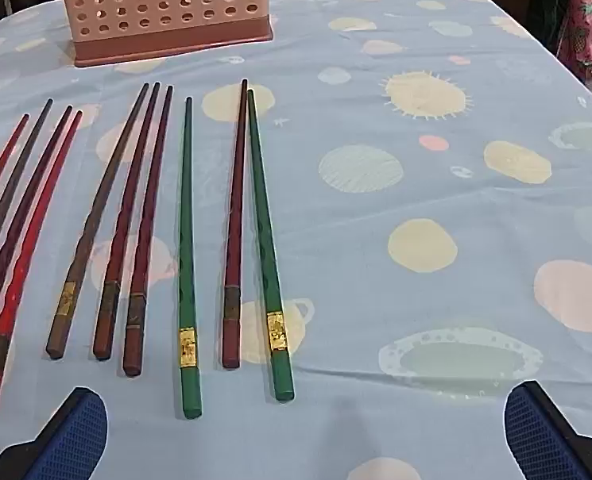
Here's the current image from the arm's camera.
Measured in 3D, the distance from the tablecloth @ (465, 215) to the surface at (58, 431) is 229 millimeters.
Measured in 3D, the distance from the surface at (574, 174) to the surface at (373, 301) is 177 millimeters.
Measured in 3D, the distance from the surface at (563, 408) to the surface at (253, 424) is 129 millimeters.
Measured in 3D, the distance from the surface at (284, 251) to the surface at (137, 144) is 135 millimeters.
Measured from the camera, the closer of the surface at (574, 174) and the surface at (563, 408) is the surface at (563, 408).
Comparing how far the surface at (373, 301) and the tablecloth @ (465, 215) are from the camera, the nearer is the surface at (373, 301).
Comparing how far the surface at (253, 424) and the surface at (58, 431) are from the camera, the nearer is the surface at (58, 431).
